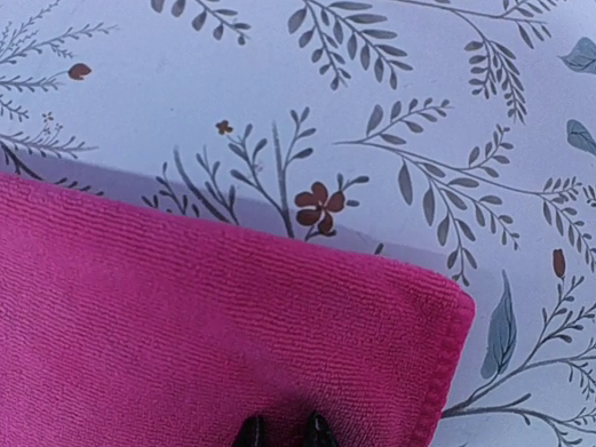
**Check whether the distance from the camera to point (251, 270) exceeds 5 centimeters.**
yes

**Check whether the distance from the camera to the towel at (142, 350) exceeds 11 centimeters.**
no

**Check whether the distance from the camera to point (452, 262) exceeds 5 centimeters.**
yes

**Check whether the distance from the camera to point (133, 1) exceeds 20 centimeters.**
no

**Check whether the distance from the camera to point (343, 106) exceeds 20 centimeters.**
no

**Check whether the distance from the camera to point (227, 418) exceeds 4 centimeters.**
yes

